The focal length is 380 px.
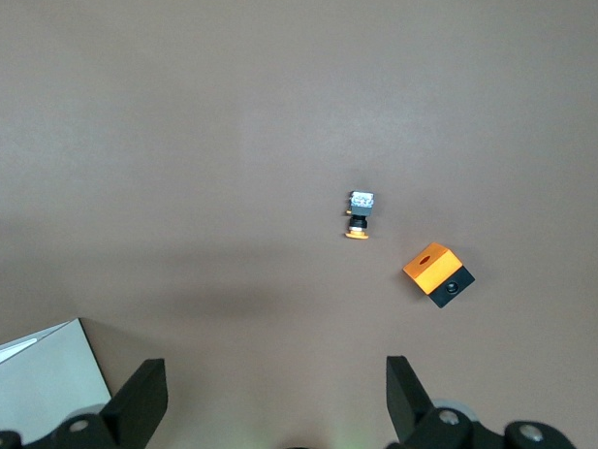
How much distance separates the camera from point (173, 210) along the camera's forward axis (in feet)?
2.121

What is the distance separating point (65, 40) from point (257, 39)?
0.317 m

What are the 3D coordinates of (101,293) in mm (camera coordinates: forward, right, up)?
(666, -353, -123)

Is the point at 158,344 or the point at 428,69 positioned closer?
the point at 428,69

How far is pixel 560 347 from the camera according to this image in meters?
0.659

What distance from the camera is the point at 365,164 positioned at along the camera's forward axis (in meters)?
0.629

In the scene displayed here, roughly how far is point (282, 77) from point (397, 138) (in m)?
0.215

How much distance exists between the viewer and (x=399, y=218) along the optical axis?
2.096 feet

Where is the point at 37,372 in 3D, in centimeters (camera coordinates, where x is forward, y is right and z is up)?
(54.3, -38.3, -21.7)

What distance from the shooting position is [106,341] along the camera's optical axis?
677 millimetres

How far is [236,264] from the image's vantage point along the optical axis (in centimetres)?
65.5

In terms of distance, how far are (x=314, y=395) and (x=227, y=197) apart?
39.1 cm

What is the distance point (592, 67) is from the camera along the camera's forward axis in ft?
1.969

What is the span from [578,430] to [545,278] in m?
0.296

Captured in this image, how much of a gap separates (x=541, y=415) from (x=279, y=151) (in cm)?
67.1

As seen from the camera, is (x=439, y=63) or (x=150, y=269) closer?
(x=439, y=63)

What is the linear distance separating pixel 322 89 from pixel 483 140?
0.280m

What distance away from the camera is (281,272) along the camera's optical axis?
2.149ft

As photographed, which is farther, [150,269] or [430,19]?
[150,269]

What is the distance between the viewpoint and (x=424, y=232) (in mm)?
640

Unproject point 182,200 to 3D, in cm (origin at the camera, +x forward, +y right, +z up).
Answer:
(64.4, -19.9, 4.2)
